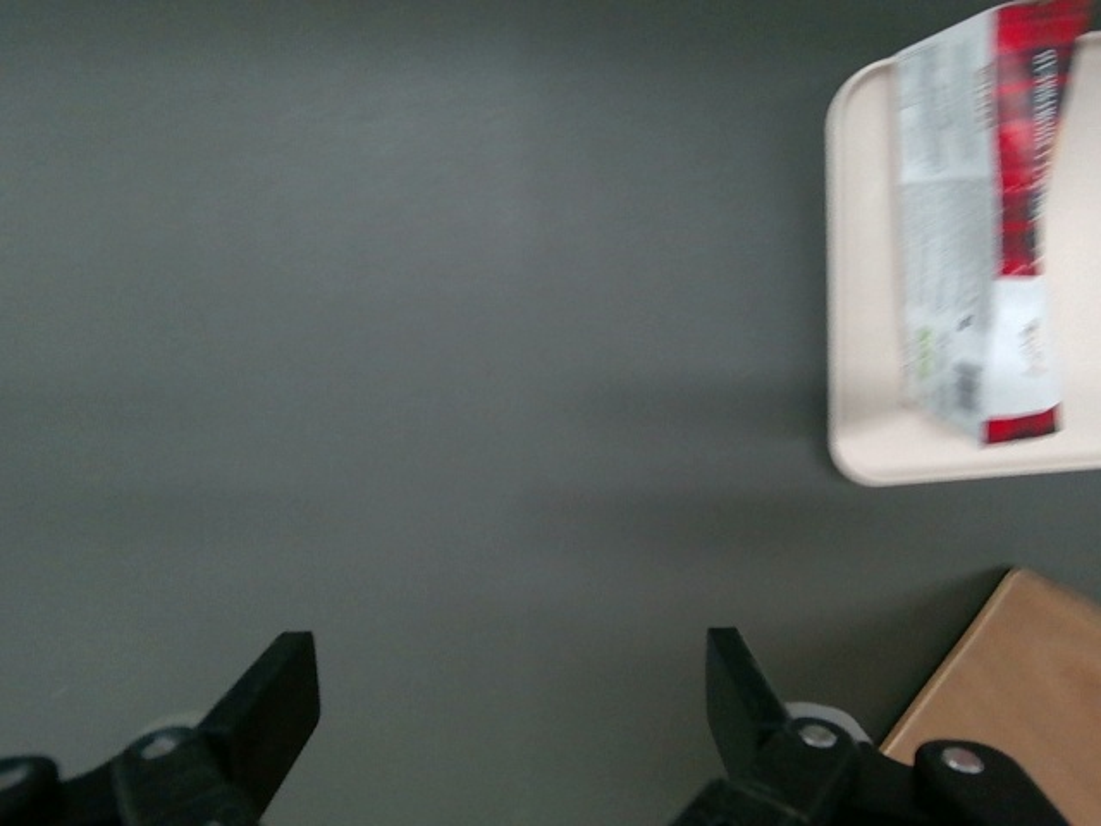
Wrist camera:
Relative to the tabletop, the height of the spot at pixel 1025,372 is 9.0 cm.
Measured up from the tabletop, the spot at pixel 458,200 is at 0.0 cm.
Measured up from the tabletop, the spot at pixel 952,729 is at 5.1 cm.
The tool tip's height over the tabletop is 30.4 cm.
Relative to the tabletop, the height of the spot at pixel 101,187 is 0.0 cm.
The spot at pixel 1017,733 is 8.9 cm above the tabletop.
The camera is 44.9 cm above the tabletop.
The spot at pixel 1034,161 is 10.2 cm above the tabletop.
